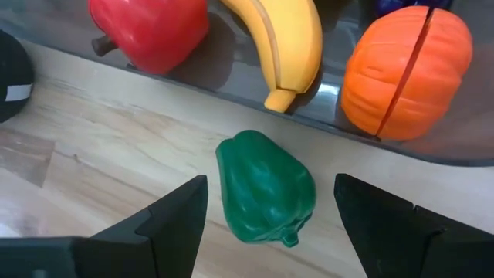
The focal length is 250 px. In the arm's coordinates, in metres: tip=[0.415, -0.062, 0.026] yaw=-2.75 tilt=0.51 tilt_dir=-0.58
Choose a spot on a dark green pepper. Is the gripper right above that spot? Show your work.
Dark green pepper: at (268, 185)
Where the gripper would land: (272, 183)
Gap right in the picture ≈ 0.000 m
Gap up in the picture ≈ 0.000 m
Picture right, in the arm's axes = (cos(yaw), sin(yaw)) = (cos(-2.75), sin(-2.75)) = (-0.924, -0.382)
Picture up, in the arm's axes = (-sin(yaw), cos(yaw)) = (0.382, -0.924)
Move = gap right × picture right + gap up × picture up = 0.000 × (-0.924, -0.382) + 0.000 × (0.382, -0.924) = (0.000, 0.000) m
New position = tip + move = (0.415, -0.062) + (0.000, 0.000) = (0.415, -0.062) m
Distance to move = √(0.000² + 0.000²) = 0.000 m
Lined up (within 0.02 m)? 0.000 < 0.02, so yes
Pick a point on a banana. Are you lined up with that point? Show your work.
Banana: at (282, 22)
Where the gripper would land: (272, 183)
Gap right in the picture ≈ 0.004 m
Gap up in the picture ≈ 0.073 m
Picture right, in the arm's axes = (cos(yaw), sin(yaw)) = (cos(-2.75), sin(-2.75)) = (-0.924, -0.382)
Picture up, in the arm's axes = (-sin(yaw), cos(yaw)) = (0.382, -0.924)
Move = gap right × picture right + gap up × picture up = 0.004 × (-0.924, -0.382) + 0.073 × (0.382, -0.924) = (0.024, -0.069) m
New position = tip + move = (0.415, -0.062) + (0.024, -0.069) = (0.439, -0.131) m
Distance to move = √(0.024² + (-0.069)²) = 0.073 m
Lined up (within 0.02 m)? 0.073 ≥ 0.02, so no
